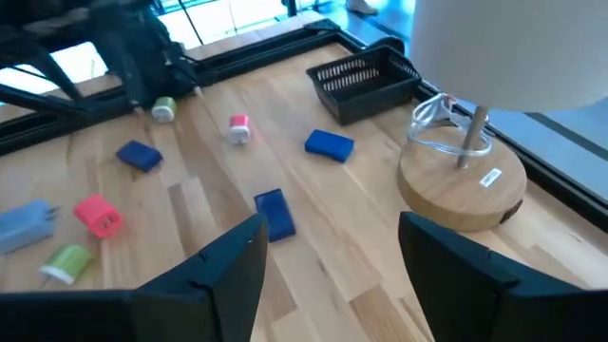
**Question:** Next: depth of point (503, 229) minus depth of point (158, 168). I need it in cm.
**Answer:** -11.1 centimetres

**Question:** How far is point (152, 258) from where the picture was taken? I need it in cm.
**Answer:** 34.8 centimetres

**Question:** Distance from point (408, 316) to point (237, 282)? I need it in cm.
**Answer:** 26.2 centimetres

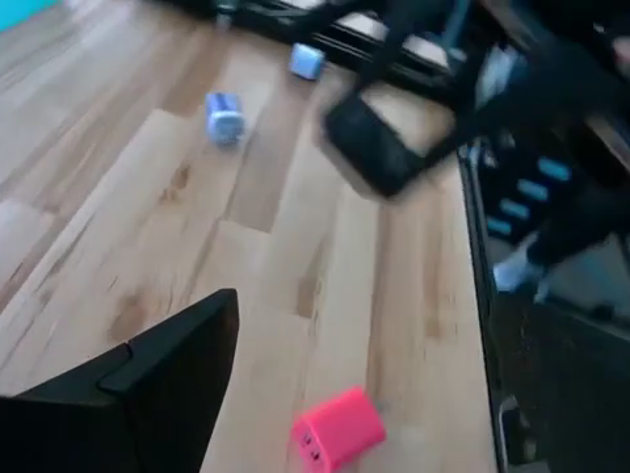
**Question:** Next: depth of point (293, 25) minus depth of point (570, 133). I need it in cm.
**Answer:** 34.7 centimetres

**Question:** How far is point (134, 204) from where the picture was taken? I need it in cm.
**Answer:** 31.4 centimetres

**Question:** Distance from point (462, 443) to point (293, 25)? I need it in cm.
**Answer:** 47.2 centimetres

